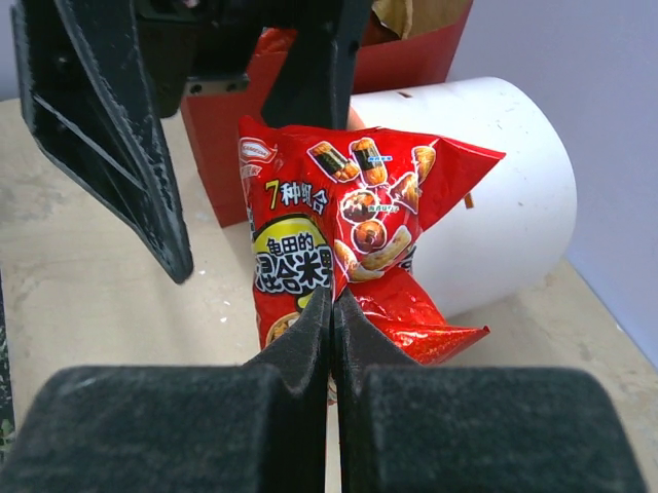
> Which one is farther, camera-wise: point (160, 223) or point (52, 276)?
Point (52, 276)
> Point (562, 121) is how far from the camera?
Around 53.8 centimeters
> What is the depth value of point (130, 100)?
Around 12.1 centimeters
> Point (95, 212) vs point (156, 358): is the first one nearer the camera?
No
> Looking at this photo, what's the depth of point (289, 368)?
Around 7.7 centimeters
